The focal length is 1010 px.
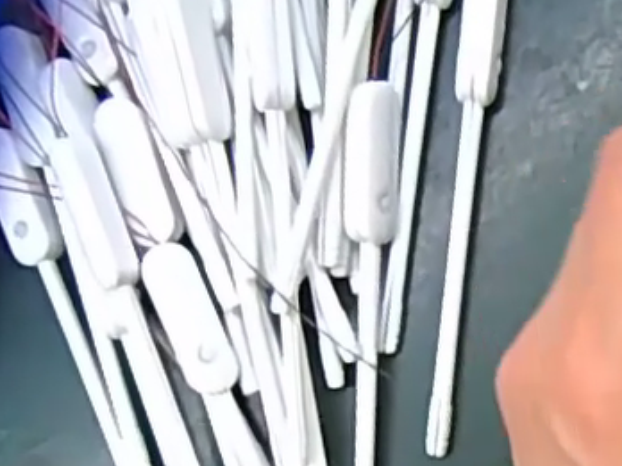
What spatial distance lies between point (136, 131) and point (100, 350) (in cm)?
6.7

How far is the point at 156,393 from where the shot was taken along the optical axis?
0.313 meters

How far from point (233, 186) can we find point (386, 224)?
0.045 meters

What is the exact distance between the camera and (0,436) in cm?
33.5

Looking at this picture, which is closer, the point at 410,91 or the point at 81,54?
the point at 410,91

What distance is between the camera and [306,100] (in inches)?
11.62

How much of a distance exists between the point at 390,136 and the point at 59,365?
124 millimetres

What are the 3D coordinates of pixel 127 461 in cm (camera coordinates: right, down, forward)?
(-5.4, 6.9, 31.8)

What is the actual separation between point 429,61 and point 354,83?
0.079ft

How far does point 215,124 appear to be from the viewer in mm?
295

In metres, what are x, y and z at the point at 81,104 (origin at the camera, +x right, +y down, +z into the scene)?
(-0.068, -0.039, 0.327)

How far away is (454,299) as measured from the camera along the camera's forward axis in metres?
0.290

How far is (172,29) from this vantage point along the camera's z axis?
0.294m

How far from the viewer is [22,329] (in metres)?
0.331

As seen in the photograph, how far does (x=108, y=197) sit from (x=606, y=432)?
0.176 m

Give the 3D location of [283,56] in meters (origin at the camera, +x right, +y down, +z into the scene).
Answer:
(-0.007, -0.050, 0.294)

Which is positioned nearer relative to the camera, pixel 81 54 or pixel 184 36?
pixel 184 36

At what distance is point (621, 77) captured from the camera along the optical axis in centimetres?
28.8

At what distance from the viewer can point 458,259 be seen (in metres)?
0.290

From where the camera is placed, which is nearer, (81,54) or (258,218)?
(258,218)

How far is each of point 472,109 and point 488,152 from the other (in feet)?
0.047
